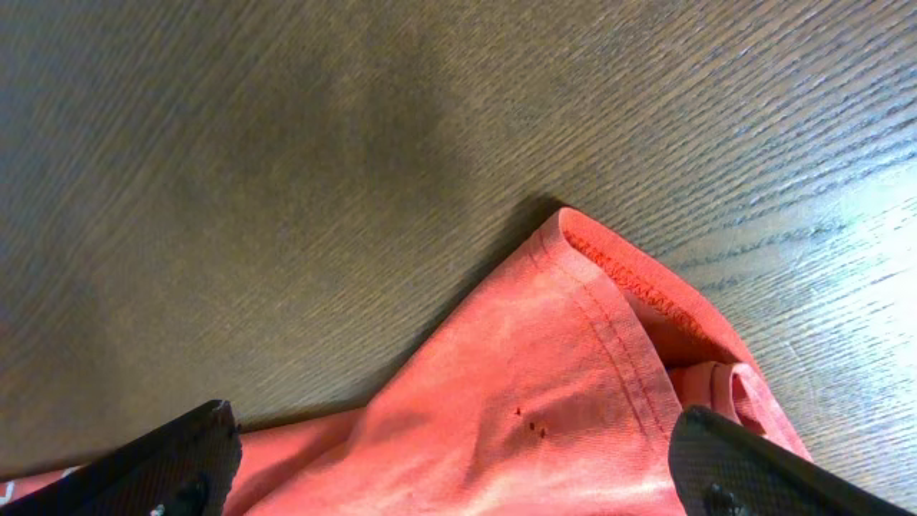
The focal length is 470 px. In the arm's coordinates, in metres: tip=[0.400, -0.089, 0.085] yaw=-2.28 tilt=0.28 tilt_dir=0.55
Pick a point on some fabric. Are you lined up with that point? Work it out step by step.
Fabric: at (517, 424)
Where the gripper would land: (515, 276)
Gap right in the image: about 0.006 m
Gap up in the image: about -0.064 m
Image right, in the arm's axes = (cos(yaw), sin(yaw)) = (cos(-2.28), sin(-2.28)) = (-0.651, -0.759)
Image up, in the arm's axes = (-sin(yaw), cos(yaw)) = (0.759, -0.651)
Move = gap right * image right + gap up * image up = 0.006 * (-0.651, -0.759) + (-0.064) * (0.759, -0.651) = (-0.052, 0.037) m
Goal = tip + move = (0.400, -0.089) + (-0.052, 0.037) = (0.348, -0.052) m
Length of the move = sqrt((-0.052)^2 + 0.037^2) = 0.064 m
Lined up (within 0.02 m)? 0.064 >= 0.02, so no
